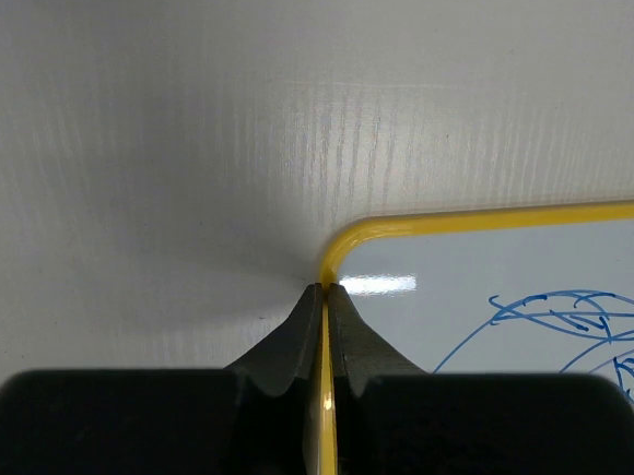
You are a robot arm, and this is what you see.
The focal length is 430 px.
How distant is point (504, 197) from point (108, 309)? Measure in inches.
Approximately 5.8 inches.

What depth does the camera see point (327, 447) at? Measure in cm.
Point (327, 447) sits about 18.3 centimeters away.

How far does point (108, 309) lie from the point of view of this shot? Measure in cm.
It's 14.7 centimeters away.

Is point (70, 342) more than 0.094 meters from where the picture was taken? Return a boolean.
True

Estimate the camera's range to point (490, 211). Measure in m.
About 0.161 meters.

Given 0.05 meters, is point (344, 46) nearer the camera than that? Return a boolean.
False

